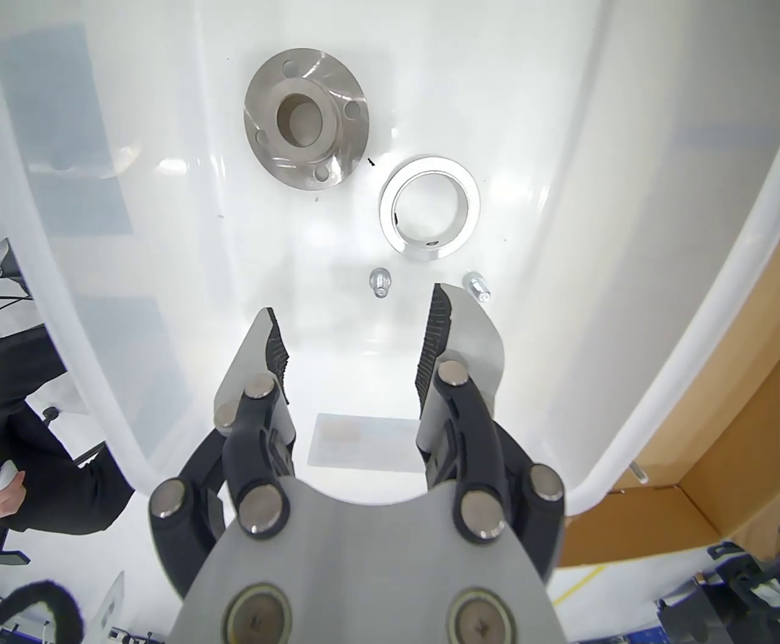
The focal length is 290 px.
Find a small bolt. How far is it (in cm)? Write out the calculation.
Position in the image: (380, 280)
Endpoints: (380, 268), (380, 298)
Size in the image = 298 - 268 = 30 px
True size ≈ 1.8 cm
Depth = focal length × true size / size in the image = 290 × 1.8 / 30 = 17.4 cm
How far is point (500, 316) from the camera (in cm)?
18.5
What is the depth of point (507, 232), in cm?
15.9
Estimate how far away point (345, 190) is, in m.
0.150
